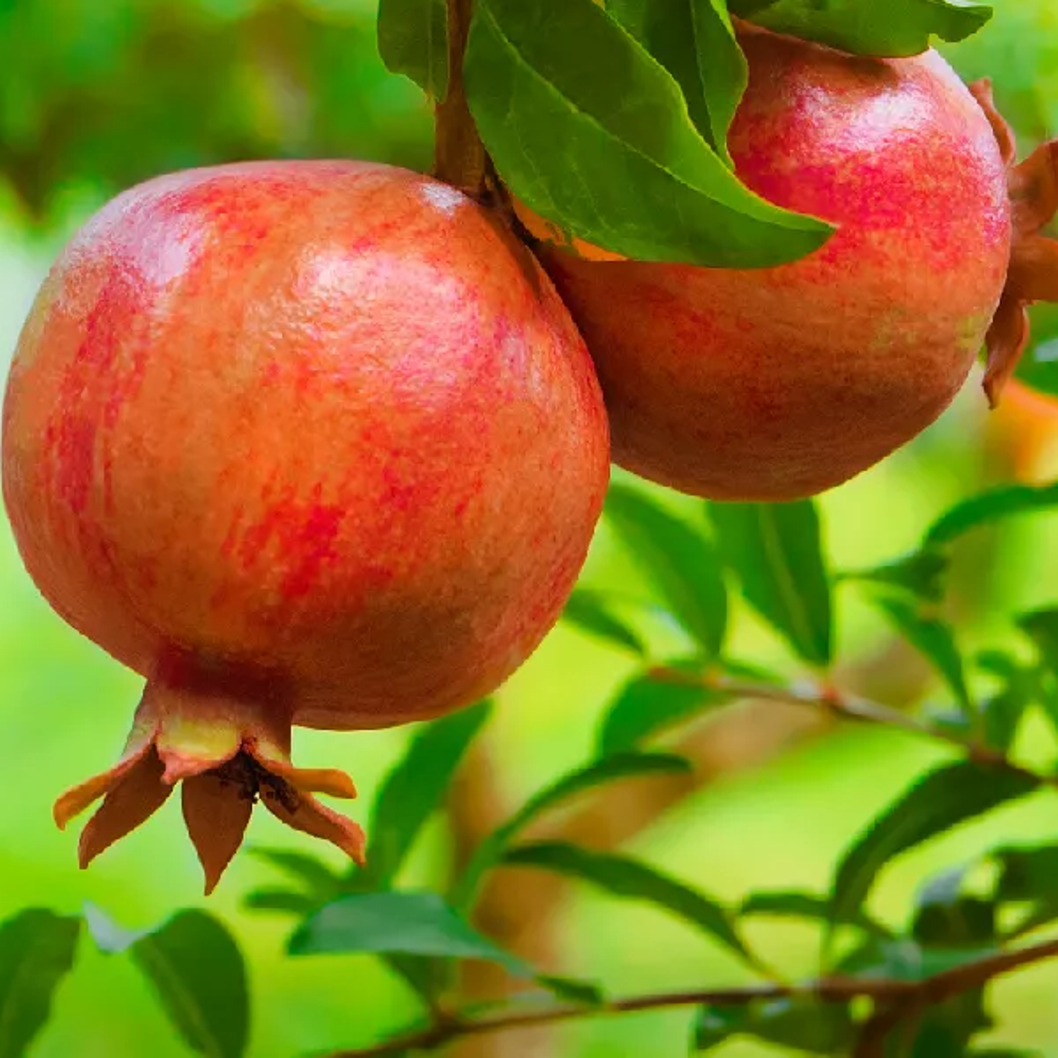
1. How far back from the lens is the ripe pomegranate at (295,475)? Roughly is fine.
The ripe pomegranate at (295,475) sits about 41 cm away.
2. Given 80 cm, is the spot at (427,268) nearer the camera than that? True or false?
true
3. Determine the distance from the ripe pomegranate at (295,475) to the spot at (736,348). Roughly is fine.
Around 8 cm, point to point.
